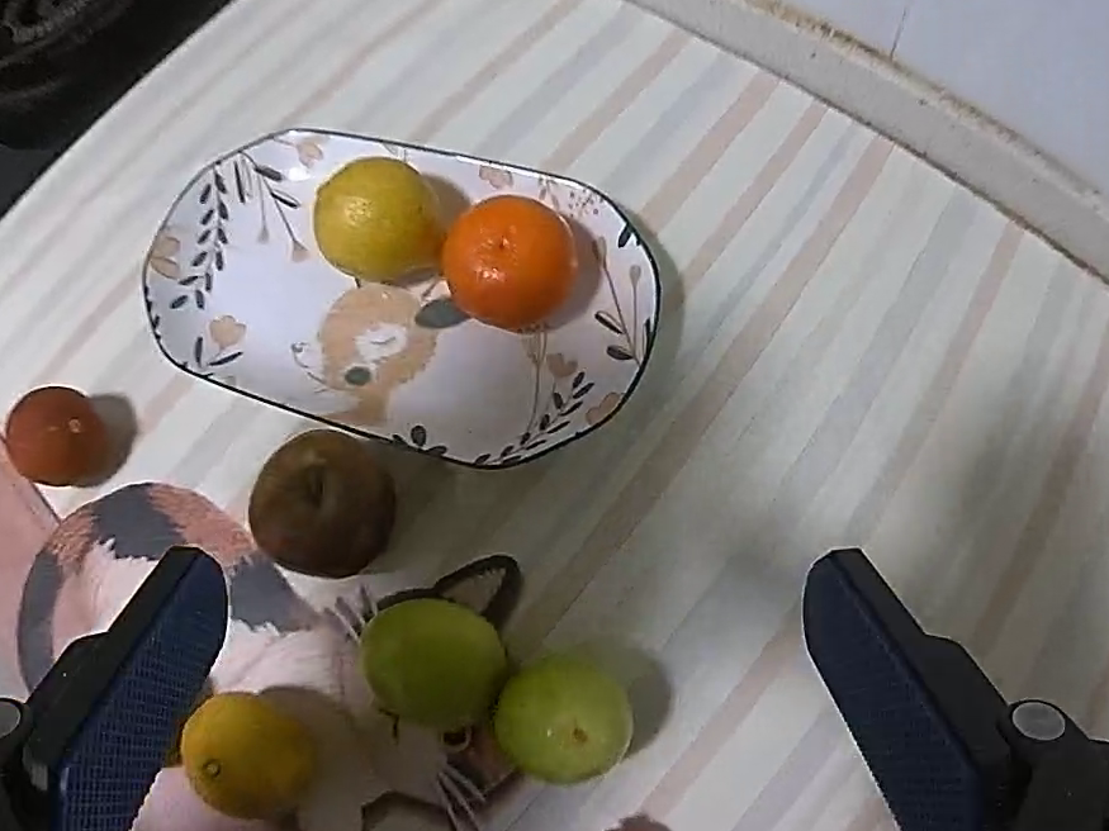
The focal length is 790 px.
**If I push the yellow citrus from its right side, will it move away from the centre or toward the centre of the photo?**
Away from the centre.

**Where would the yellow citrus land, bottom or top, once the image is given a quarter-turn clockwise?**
Top.

